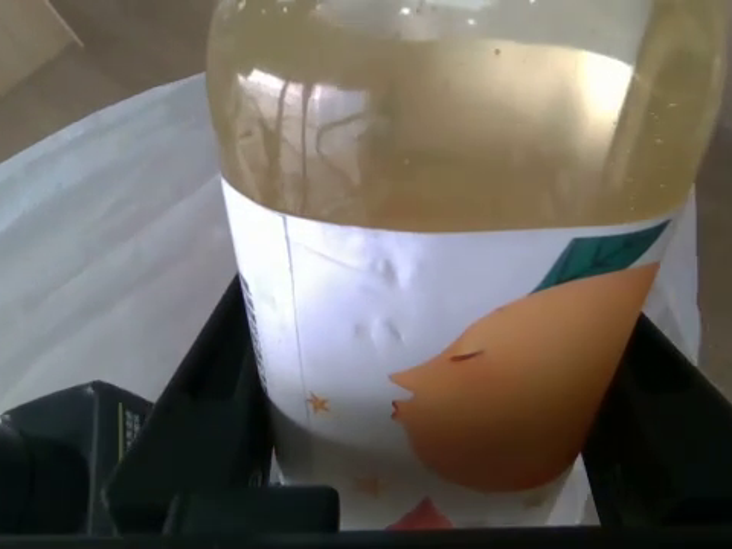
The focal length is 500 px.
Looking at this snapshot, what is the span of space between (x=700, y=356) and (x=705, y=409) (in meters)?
0.173

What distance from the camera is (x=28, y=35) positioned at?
1.415 feet

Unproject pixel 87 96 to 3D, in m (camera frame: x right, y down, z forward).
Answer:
(-0.251, -0.161, 0.444)

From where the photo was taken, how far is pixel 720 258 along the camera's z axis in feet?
0.767

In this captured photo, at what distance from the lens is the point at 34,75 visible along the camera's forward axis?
449 mm

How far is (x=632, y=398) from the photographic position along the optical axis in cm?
7.7

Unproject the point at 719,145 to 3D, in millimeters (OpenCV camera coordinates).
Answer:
(193, -71, 268)

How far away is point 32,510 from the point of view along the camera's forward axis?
0.108m

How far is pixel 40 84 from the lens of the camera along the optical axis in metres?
0.455

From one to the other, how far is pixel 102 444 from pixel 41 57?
1.514 feet

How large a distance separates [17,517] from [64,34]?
0.482 metres

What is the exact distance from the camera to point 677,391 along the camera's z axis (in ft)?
0.251

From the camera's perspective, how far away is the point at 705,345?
21.5 centimetres

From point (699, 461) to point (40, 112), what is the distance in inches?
21.26

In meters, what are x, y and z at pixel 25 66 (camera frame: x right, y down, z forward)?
(-0.307, -0.188, 0.441)

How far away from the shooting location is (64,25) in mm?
444

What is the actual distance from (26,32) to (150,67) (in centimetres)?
10.6

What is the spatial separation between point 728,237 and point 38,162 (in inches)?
11.58
